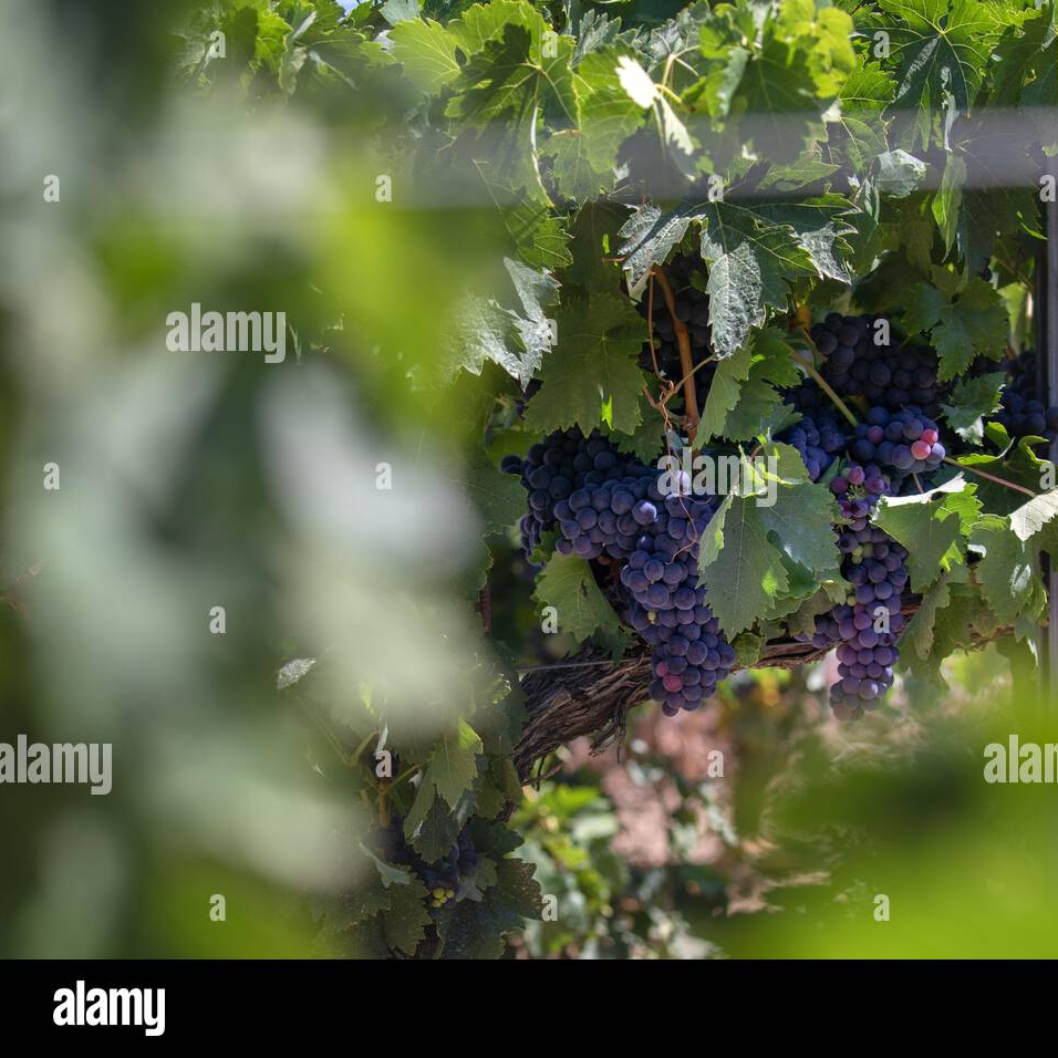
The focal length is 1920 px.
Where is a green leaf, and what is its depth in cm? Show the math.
Pixel: (744, 253)
Endpoints: (625, 262), (847, 248)
Apparent span = sqrt((847 - 625)^2 + (262 - 248)^2) = 222 px
Real span: about 14.6 cm
Depth = focal length * real span / apparent span = 1920 * 14.6 / 222 = 126.3 cm
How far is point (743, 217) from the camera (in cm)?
126.6
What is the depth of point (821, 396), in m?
1.405
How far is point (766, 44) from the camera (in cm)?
119.1
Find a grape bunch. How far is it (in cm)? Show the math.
Pixel: (639, 547)
Endpoints: (555, 435), (716, 685)
Apparent span = sqrt((716 - 555)^2 + (685 - 435)^2) = 297 px
Real span: about 21.1 cm
Depth = focal length * real span / apparent span = 1920 * 21.1 / 297 = 136.4 cm
